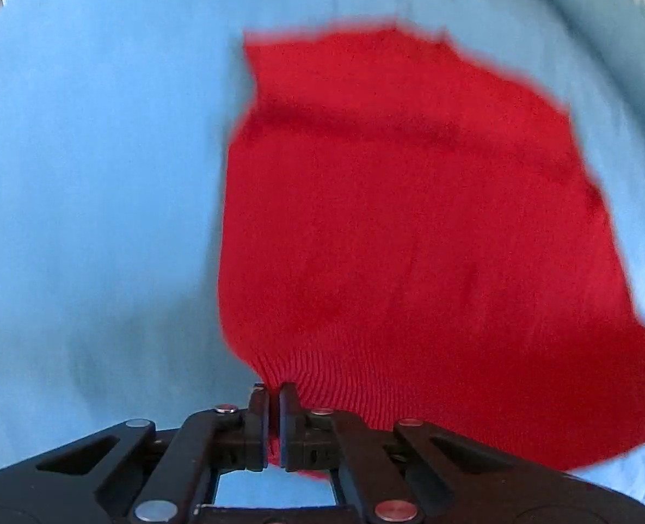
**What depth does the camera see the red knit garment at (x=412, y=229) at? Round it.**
0.33 meters

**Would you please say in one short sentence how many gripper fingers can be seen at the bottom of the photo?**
There are two gripper fingers.

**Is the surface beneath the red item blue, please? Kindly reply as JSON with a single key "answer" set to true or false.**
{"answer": true}

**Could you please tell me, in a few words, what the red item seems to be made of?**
Knitted fabric

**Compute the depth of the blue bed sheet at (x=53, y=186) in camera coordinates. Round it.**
0.29 meters

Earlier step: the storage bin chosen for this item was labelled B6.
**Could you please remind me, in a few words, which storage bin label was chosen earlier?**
Bin B6

